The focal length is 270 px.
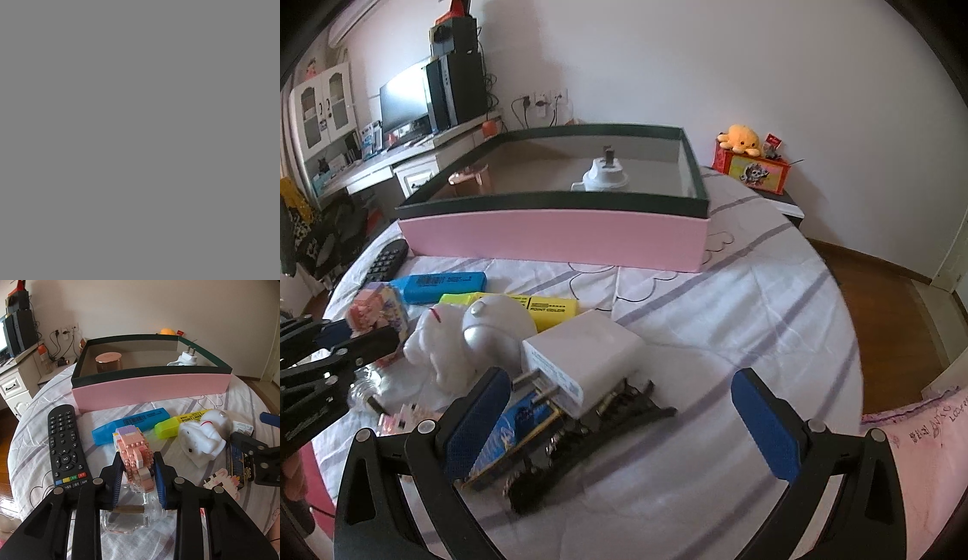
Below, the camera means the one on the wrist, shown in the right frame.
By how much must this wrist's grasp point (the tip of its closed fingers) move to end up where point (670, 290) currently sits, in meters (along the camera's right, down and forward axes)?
(0.033, -0.040, 0.047)

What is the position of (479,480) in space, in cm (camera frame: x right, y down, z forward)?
(-6.3, 8.4, 8.7)

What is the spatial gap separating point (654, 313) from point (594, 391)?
0.233 feet

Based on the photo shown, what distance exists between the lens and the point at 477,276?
0.176m

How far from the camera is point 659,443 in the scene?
109mm

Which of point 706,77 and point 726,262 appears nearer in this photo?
point 726,262

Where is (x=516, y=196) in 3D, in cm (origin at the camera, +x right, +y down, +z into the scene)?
(-6.9, -6.7, 16.3)

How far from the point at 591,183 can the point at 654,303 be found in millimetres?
103

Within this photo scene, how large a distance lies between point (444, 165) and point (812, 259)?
1.135m

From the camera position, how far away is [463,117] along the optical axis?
82.3cm

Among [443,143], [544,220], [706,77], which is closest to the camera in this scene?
[544,220]

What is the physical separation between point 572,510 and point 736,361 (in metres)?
0.115

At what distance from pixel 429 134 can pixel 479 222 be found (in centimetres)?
117.5

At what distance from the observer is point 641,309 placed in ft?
0.542

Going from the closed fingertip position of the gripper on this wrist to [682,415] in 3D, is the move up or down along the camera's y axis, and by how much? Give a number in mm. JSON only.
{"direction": "down", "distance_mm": 22}

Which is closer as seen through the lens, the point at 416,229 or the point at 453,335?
the point at 453,335

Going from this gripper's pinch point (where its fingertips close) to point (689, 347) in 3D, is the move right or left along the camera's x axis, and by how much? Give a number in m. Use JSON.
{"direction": "right", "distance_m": 0.039}

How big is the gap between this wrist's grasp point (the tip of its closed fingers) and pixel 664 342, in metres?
0.033

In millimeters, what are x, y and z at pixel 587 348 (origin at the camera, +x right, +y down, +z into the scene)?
(-13, 23, 115)

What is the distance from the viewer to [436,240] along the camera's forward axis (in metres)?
0.196

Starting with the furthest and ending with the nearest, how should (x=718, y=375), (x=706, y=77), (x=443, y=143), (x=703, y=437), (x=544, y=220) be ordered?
(x=706, y=77)
(x=443, y=143)
(x=544, y=220)
(x=718, y=375)
(x=703, y=437)

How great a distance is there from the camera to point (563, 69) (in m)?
0.874

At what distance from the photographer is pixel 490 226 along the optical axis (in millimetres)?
180

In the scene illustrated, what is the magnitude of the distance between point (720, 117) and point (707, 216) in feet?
3.923

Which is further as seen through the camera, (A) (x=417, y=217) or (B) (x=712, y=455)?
(A) (x=417, y=217)

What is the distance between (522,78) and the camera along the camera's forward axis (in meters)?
0.901

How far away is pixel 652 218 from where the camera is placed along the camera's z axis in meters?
0.162
